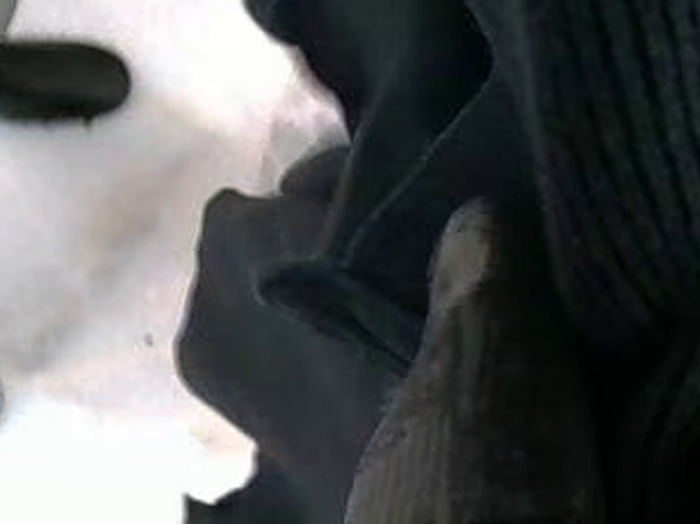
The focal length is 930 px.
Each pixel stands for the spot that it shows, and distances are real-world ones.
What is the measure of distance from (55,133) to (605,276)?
0.736 m

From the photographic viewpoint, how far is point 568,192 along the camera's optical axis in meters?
0.062

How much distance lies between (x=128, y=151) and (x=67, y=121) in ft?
0.160

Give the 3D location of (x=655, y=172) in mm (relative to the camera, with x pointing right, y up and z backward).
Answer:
(20, 6, -58)

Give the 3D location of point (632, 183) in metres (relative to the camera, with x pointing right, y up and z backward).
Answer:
(0.018, 0.005, -0.058)

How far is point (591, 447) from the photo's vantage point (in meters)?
0.057

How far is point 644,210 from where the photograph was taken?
0.059 metres

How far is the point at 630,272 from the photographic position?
6.1 centimetres

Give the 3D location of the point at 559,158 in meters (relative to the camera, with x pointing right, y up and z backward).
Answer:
(0.014, 0.007, -0.061)

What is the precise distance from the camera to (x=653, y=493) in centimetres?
6.2

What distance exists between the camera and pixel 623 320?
6.2cm

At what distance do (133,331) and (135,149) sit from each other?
14.3 cm

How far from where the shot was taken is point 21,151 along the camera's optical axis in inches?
29.26

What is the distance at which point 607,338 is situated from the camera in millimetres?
63

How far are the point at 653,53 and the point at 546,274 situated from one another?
0.018m

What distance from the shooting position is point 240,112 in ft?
2.592
